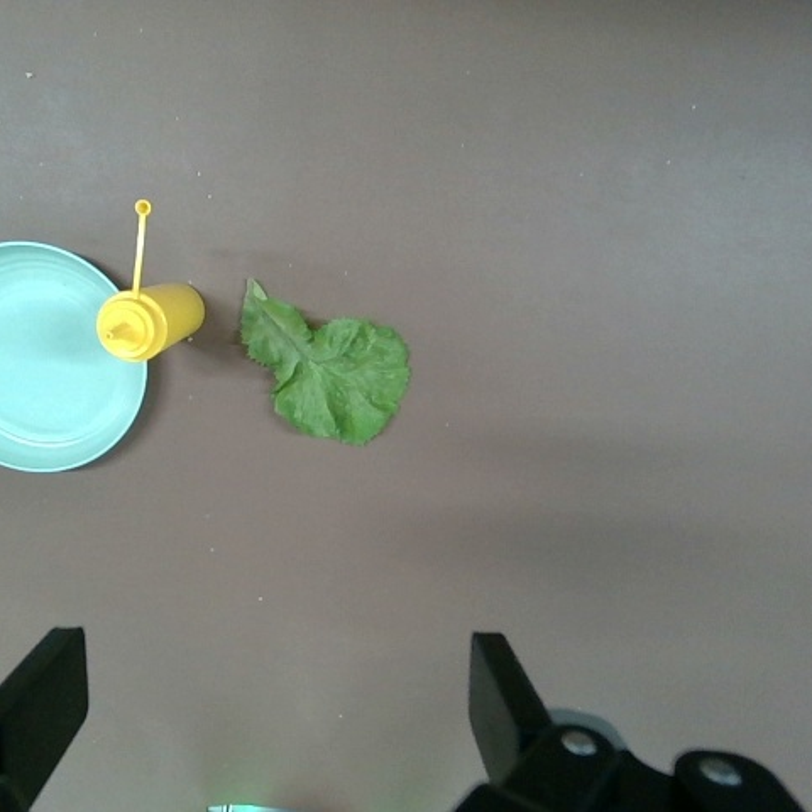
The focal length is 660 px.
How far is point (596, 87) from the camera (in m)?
0.529
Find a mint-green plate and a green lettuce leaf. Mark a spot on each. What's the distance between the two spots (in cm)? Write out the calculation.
Mint-green plate: at (21, 379), depth ≈ 57.8 cm
Green lettuce leaf: at (344, 371), depth ≈ 57.2 cm
Gap in the image plane ≈ 28.6 cm
Depth gap = 57.8 − 57.2 = 0.6 cm
Distance = √(gap in the image plane² + depth gap²) = √(28.6² + 0.6²) = 28.6 cm
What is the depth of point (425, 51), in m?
0.523
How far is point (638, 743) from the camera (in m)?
0.665
